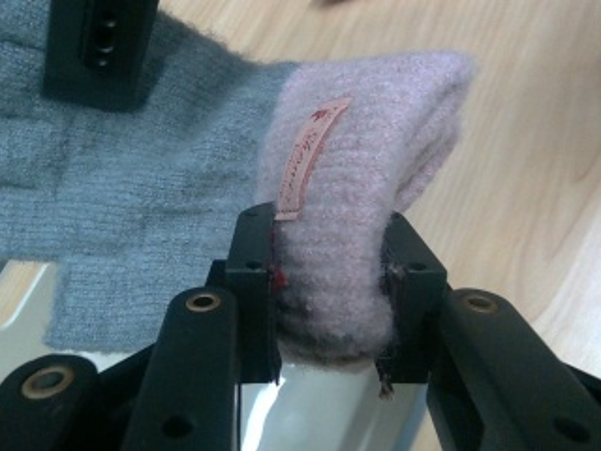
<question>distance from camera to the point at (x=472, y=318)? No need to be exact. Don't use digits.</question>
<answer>sixty-nine millimetres</answer>
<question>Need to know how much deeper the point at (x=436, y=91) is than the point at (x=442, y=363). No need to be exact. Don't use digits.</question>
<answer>thirty-one millimetres</answer>
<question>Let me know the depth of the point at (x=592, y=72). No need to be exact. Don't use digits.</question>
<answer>two hundred sixty-two millimetres</answer>
